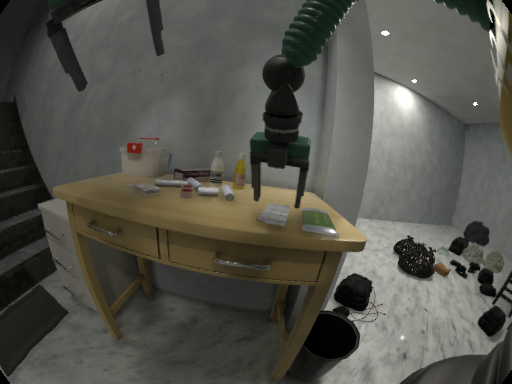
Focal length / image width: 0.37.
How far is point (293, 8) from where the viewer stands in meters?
0.621

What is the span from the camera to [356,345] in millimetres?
453

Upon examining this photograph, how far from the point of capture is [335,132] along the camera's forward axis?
62.0 cm

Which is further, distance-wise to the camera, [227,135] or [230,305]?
[230,305]

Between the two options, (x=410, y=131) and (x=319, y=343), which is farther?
(x=410, y=131)

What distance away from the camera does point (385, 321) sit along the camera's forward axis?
32.00 inches

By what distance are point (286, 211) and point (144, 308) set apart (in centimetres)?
99.9

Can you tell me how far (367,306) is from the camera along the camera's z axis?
984 millimetres

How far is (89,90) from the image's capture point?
729 millimetres

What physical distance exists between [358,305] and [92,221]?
1.430 metres

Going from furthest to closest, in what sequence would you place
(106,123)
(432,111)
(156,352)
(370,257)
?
1. (432,111)
2. (370,257)
3. (106,123)
4. (156,352)

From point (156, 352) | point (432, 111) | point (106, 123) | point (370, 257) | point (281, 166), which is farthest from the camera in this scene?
point (432, 111)

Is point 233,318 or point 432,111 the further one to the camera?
point 432,111

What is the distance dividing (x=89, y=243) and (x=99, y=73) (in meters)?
1.002

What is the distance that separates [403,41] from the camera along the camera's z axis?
1.421m

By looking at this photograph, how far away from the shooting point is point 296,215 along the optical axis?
1.463 ft

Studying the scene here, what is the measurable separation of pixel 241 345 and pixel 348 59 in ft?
4.475

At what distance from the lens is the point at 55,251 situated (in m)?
0.519

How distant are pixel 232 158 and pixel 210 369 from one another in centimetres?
95.5

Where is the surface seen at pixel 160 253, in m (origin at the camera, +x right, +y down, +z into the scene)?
(-0.229, 0.147, 0.393)

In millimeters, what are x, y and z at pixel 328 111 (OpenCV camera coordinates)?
(296, -329, 681)

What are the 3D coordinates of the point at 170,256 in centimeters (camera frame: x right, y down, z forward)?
(-20.0, 15.1, 39.1)

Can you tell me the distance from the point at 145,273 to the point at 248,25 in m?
1.408
